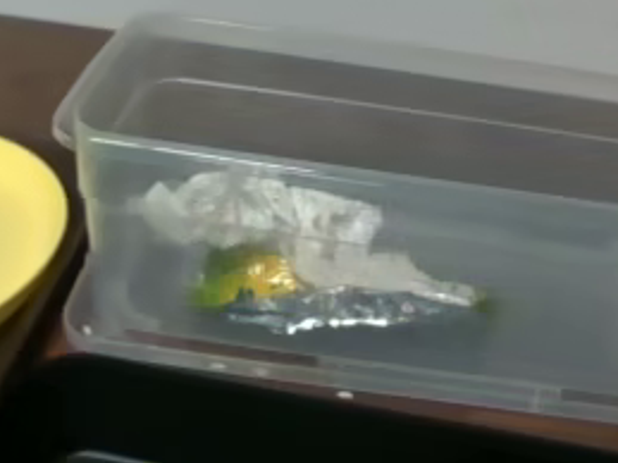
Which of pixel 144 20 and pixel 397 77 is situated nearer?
pixel 144 20

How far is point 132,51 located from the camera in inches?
13.57

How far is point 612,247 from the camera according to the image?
342 mm

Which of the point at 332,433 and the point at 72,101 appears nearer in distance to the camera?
the point at 332,433

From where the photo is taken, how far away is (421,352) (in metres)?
0.338

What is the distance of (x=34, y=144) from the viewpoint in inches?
18.07

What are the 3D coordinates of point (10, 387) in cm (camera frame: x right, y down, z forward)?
(-9.9, 5.2, 26.6)

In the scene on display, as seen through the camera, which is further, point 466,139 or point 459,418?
point 466,139

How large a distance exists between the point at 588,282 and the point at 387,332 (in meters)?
0.117

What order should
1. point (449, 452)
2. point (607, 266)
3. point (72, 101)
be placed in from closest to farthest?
point (449, 452) < point (72, 101) < point (607, 266)

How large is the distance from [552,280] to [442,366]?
0.085m

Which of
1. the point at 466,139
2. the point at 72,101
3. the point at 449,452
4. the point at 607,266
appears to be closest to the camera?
the point at 449,452

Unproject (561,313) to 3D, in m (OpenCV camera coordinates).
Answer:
(0.124, 0.040, 0.379)

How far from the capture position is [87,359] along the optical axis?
0.905 ft

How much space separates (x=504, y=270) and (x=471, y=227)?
0.062 m

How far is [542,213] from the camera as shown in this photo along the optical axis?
30.9 cm

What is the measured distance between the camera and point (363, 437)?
0.902 ft

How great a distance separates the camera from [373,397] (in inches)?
12.77

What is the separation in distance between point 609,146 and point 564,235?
9.2 centimetres

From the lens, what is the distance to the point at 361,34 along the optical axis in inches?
23.25

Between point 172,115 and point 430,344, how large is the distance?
6.48 inches

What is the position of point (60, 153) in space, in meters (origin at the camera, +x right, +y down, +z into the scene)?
(-0.144, -0.046, 0.452)

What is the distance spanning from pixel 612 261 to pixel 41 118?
0.345 meters
